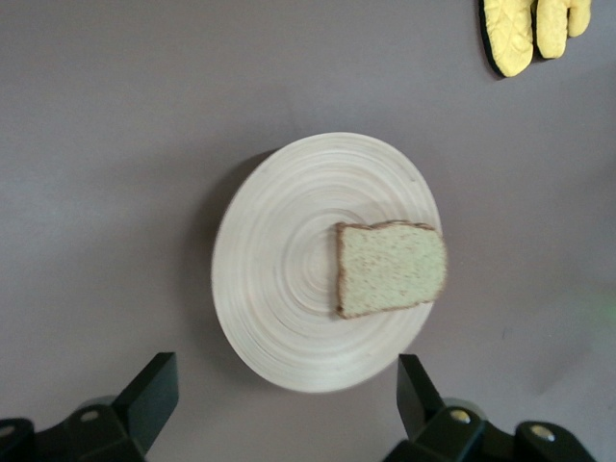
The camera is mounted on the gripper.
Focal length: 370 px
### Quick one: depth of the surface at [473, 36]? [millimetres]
532 mm

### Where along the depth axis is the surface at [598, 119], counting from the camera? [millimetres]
691 mm

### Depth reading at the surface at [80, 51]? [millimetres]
328 mm

